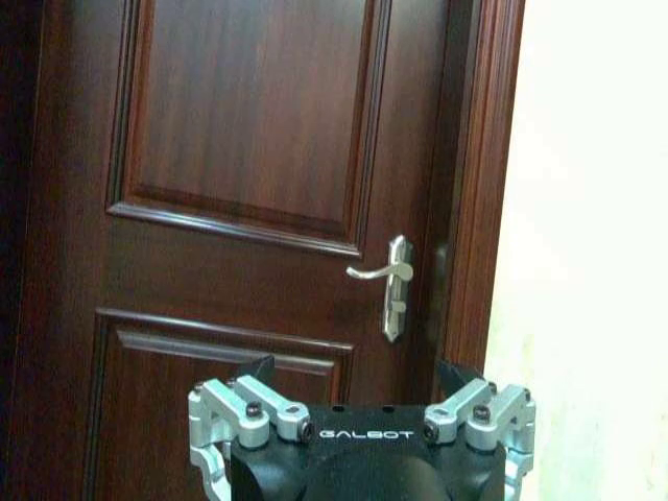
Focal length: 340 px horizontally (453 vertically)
### Please tell me the depth of pixel (262, 187) as seen from the camera. Answer in a sentence.
Pixel (262, 187) sits 60.3 centimeters from the camera.

### What is the Euclidean distance between pixel (262, 187) and pixel (562, 282)? Answer in a sentence.
The estimated distance from pixel (562, 282) to pixel (262, 187) is 52.9 centimeters.

### How far from the camera would you say pixel (532, 93) is? Answer in a sentence.
The range from the camera to pixel (532, 93) is 56.6 centimeters.

### How far back from the lens is pixel (381, 397)? Answer in a sentence.
From where the picture was taken, pixel (381, 397) is about 63.2 centimeters away.

### what is distance of pixel (464, 279) to the camera
Answer in a sentence.
Pixel (464, 279) is at a depth of 53.9 centimeters.

### From where this photo was taken, how far away is pixel (562, 282)? Answer in a sentence.
Pixel (562, 282) appears at a camera distance of 57.8 centimeters.

### Could you estimate how far pixel (592, 430) is from the camera? Answer in a sentence.
From the viewpoint of this photo, pixel (592, 430) is 59.3 centimeters away.

